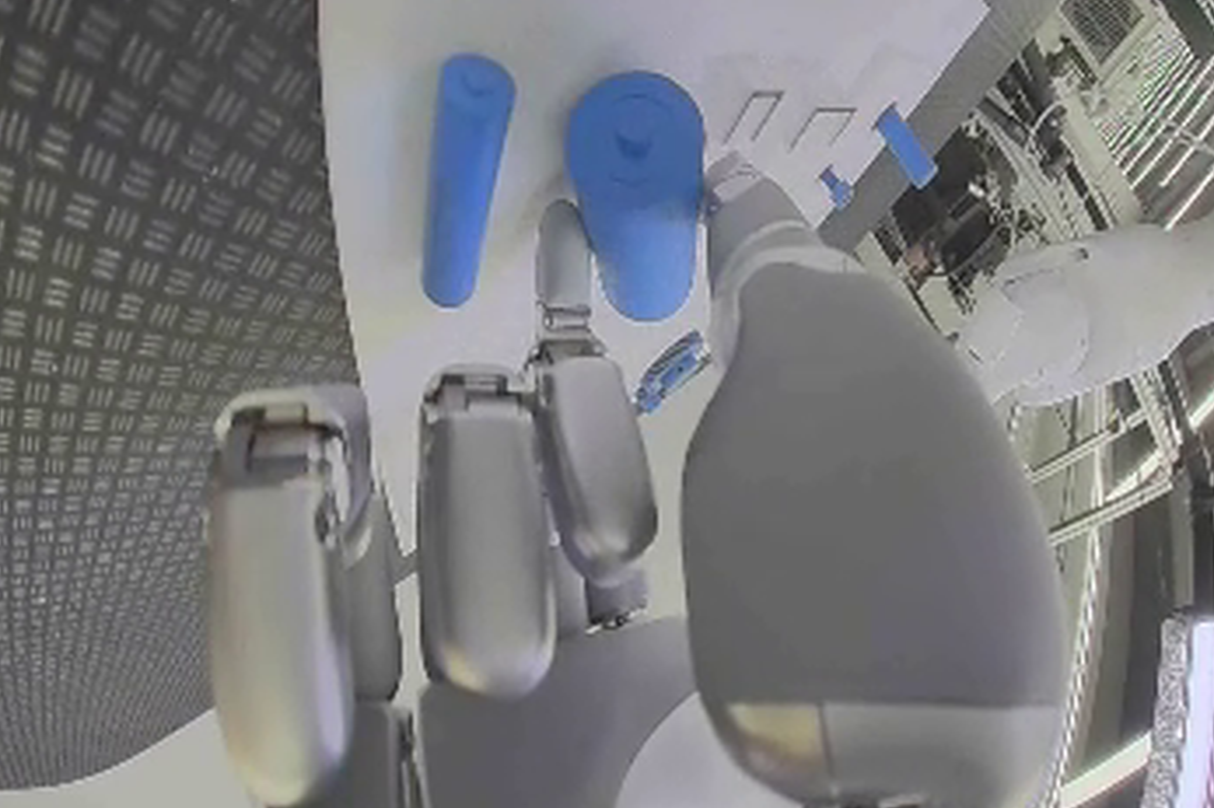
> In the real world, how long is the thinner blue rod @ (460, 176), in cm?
5.0 centimeters.
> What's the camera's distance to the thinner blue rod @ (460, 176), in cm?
8.4 centimeters.
